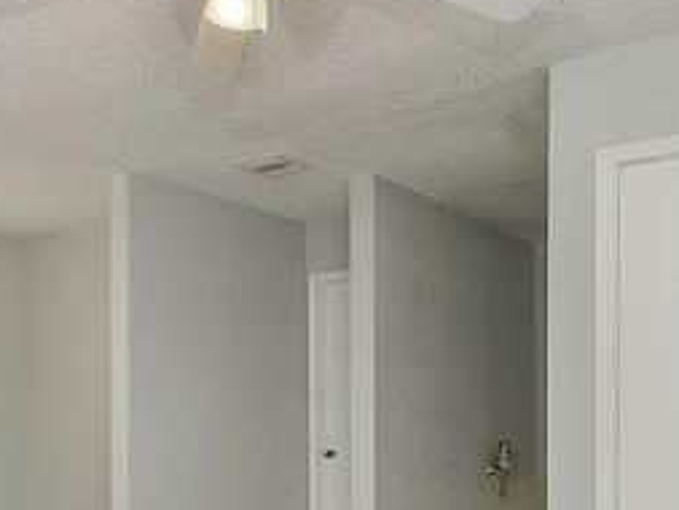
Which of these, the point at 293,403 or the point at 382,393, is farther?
the point at 293,403

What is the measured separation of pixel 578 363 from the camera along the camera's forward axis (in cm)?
268

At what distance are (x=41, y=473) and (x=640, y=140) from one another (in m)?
4.30

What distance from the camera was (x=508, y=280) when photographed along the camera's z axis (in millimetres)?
5843

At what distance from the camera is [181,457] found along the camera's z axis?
12.7 feet

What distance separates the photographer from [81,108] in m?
2.80

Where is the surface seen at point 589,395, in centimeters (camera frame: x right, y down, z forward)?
(77, 47, 265)

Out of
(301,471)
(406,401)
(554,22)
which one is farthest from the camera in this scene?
(301,471)

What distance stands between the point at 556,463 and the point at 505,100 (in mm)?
1340

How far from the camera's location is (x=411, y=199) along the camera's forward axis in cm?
448

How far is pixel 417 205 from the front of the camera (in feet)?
14.9

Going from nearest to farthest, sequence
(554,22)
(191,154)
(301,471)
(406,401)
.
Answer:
1. (554,22)
2. (191,154)
3. (406,401)
4. (301,471)

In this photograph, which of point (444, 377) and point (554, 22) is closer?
point (554, 22)

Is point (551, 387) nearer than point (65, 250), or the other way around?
point (551, 387)

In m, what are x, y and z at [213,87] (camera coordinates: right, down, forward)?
(-0.31, -0.39, 1.81)

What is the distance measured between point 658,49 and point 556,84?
0.93 ft

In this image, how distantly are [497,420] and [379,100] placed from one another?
311 cm

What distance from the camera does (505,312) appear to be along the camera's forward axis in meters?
5.73

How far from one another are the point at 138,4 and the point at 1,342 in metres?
3.81

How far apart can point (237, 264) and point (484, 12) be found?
10.1 ft

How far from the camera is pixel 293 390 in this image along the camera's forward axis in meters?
4.95

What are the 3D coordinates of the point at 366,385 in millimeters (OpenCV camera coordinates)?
(116, 671, 3906)

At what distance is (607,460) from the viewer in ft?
8.45
